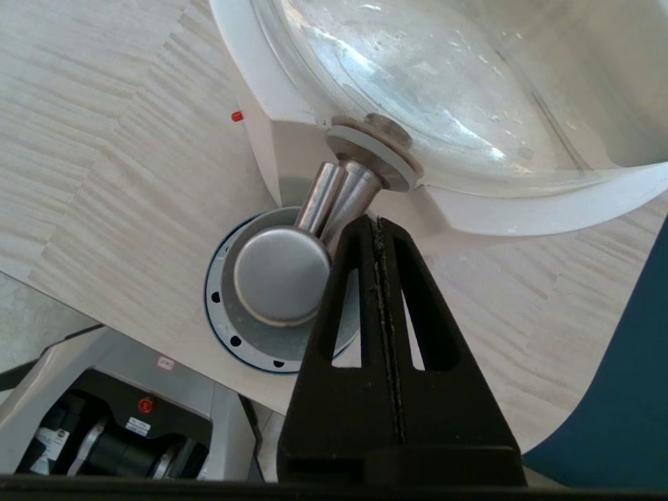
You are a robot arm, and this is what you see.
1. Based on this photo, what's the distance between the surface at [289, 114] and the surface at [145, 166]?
roughly 272 millimeters
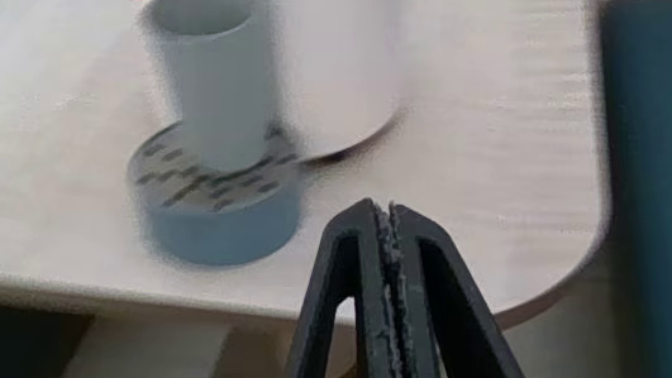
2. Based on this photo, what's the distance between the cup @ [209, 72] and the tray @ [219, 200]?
roughly 86 millimeters
